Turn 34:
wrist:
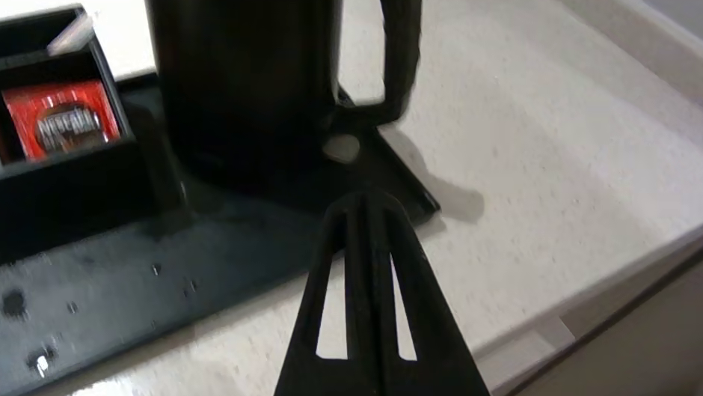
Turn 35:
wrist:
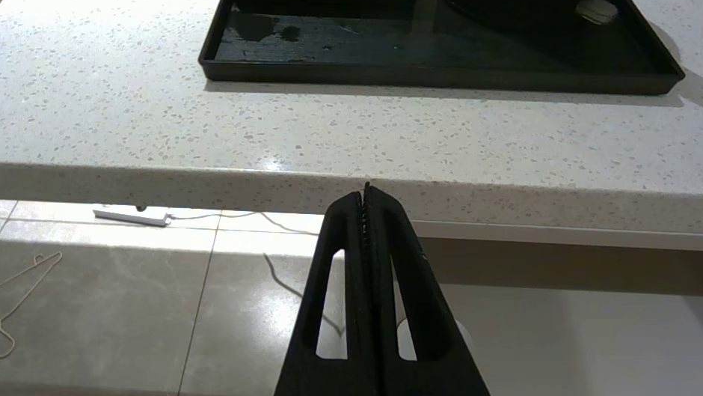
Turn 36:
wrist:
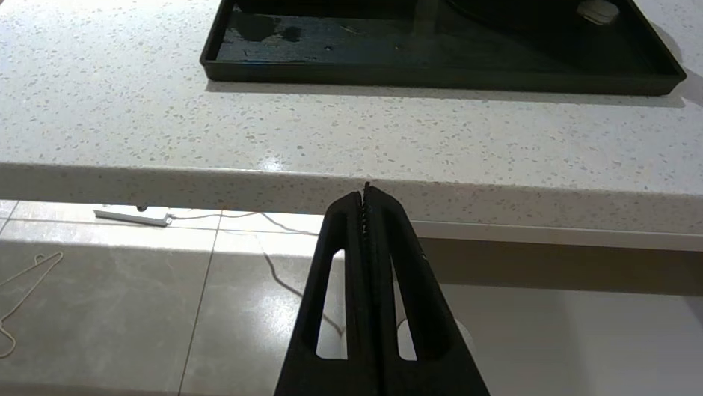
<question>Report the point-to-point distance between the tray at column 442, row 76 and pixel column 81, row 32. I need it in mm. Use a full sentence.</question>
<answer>The 3D distance between the tray at column 442, row 76 and pixel column 81, row 32 comes to 269 mm.</answer>
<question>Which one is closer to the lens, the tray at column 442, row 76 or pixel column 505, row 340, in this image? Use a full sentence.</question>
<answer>In this photo, of the tray at column 442, row 76 and pixel column 505, row 340, the one closer to the camera is the tray at column 442, row 76.</answer>
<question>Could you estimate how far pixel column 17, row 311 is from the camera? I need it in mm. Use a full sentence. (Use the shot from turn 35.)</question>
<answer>Pixel column 17, row 311 sits 1065 mm from the camera.</answer>
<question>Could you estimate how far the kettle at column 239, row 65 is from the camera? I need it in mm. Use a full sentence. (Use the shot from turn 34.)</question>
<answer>Relative to the camera, the kettle at column 239, row 65 sits at a depth of 286 mm.</answer>
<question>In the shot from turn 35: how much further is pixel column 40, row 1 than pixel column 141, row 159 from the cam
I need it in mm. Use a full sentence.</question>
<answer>The additional distance from the camera to pixel column 40, row 1, beyond pixel column 141, row 159, is 107 mm.</answer>
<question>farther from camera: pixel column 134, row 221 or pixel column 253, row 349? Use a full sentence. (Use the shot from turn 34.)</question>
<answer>Out of pixel column 134, row 221 and pixel column 253, row 349, the one further from the camera is pixel column 134, row 221.</answer>
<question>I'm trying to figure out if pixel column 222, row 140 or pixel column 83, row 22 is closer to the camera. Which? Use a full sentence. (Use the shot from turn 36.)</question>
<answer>The nearer to the camera, of pixel column 222, row 140 and pixel column 83, row 22, is pixel column 222, row 140.</answer>
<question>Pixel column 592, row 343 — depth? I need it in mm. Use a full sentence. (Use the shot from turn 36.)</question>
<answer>Looking through the camera, pixel column 592, row 343 is about 701 mm away.</answer>
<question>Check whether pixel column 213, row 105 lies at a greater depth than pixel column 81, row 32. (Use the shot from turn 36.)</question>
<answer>no</answer>
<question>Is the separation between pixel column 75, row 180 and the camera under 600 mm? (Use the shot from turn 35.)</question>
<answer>yes</answer>
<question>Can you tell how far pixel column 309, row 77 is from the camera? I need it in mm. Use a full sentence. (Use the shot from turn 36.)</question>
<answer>The camera sees pixel column 309, row 77 at a depth of 332 mm.</answer>
